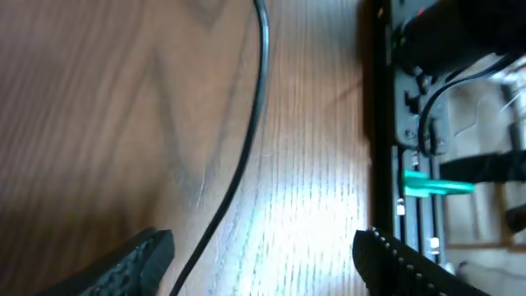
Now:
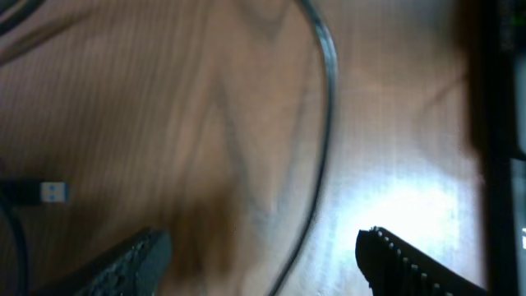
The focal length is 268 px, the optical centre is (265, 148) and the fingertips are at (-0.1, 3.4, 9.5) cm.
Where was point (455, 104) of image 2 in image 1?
[354, 102]
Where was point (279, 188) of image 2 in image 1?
[208, 159]
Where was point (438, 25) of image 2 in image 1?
[344, 41]
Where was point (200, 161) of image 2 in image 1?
[132, 127]
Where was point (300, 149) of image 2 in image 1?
[230, 125]
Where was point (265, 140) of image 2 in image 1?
[197, 114]
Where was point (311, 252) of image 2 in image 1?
[235, 217]
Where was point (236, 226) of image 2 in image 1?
[165, 191]
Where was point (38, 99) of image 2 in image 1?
out of view
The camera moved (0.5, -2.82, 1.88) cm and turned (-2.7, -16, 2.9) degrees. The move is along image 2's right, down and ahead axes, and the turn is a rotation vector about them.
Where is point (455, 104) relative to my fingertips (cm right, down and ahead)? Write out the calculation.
Match in image 1: (354, 102)
Lens distortion: small
With the camera's turn undone = (354, 102) rotated by (2.7, 16, -2.9) degrees = (446, 74)
Disparity in y = 74 - 104 = -30 px
Pixels from centre = 74 - 148 = -74 px
Depth = (focal length * move down - pixels from centre * move ahead) / disparity = (268 * (-2.82) - (-74) * 1.88) / (-30) = (-755.76 - (-139.12)) / (-30) = -616.64 / (-30) = 20.6 cm
Right of the camera ~ 14.8 cm
Down from the camera ~ -3.4 cm
From the fingertips = (right, down, depth) - fingertips = (14.8, -3.4, 20.6) - (-0.1, 3.4, 9.5) = (14.9, -6.8, 11.1) cm
Between the fingers? no
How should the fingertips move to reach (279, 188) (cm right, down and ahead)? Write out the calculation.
Match in image 1: (208, 159)
Lens distortion: small
With the camera's turn undone = (208, 159) rotated by (2.7, 16, -2.9) degrees = (284, 147)
Disparity in y = 147 - 188 = -41 px
Pixels from centre = 147 - 148 = -1 px
Depth = (focal length * move down - pixels from centre * move ahead) / disparity = (268 * (-2.82) - (-1) * 1.88) / (-41) = (-755.76 - (-1.88)) / (-41) = -753.88 / (-41) = 18.4 cm
Right of the camera = (x - centre x) * depth / focal length = (279 - 265) * 18.4 / 268 = 1.0 cm
Down from the camera = (y - centre y) * depth / focal length = (188 - 148) * 18.4 / 268 = 2.7 cm
From the fingertips = (right, down, depth) - fingertips = (1.0, 2.7, 18.4) - (-0.1, 3.4, 9.5) = (1.1, -0.7, 8.9) cm
Between the fingers? no
